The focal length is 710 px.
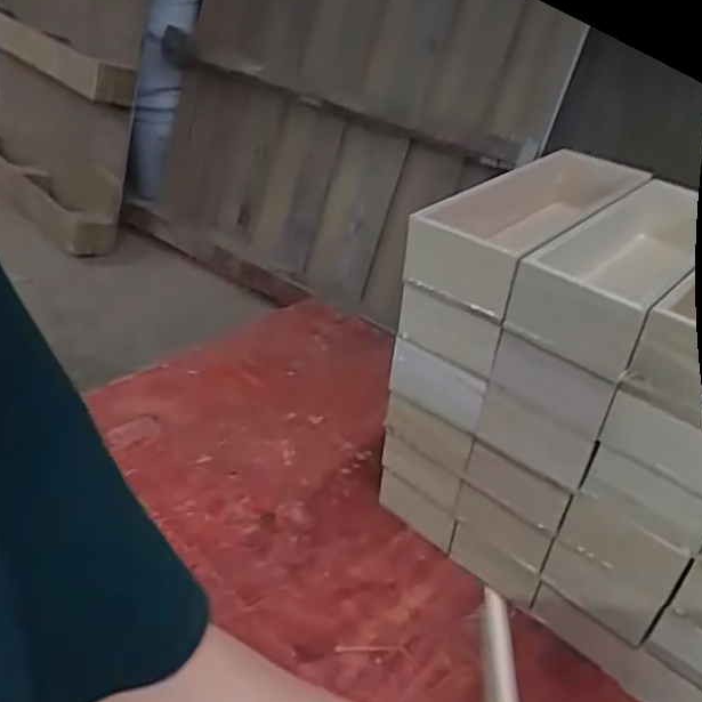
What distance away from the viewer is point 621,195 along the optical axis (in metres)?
0.666

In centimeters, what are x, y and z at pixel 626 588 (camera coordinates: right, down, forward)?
(23.9, 20.7, 61.5)

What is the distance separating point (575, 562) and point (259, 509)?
0.353 meters

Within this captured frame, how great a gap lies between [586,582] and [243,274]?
1565mm

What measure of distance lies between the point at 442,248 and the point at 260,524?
1.282 feet

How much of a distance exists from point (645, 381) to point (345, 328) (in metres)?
0.660

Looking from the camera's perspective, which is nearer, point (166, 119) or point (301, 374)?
point (301, 374)

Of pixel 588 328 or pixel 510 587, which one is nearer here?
pixel 588 328

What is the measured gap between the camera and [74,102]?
2105 millimetres

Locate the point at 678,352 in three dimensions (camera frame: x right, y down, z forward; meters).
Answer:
(0.233, 0.001, 0.503)

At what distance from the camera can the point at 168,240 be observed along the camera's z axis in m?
2.208

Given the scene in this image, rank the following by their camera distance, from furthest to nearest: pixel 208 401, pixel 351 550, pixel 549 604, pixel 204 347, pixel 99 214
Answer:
pixel 99 214 → pixel 204 347 → pixel 208 401 → pixel 351 550 → pixel 549 604

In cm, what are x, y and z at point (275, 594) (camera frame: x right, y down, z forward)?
(-7.6, 24.5, 71.2)

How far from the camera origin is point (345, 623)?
691 millimetres

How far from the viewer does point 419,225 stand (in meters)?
0.589

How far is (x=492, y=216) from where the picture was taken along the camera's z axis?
0.691 m

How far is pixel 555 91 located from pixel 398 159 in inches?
16.68

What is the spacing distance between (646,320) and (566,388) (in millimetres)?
89

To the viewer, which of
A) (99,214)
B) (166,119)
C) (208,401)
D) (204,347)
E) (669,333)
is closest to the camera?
(669,333)

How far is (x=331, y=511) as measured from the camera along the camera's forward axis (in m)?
0.820

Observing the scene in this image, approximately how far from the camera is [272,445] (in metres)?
0.898

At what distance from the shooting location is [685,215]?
75.2 centimetres

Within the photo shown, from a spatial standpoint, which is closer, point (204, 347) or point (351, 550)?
point (351, 550)
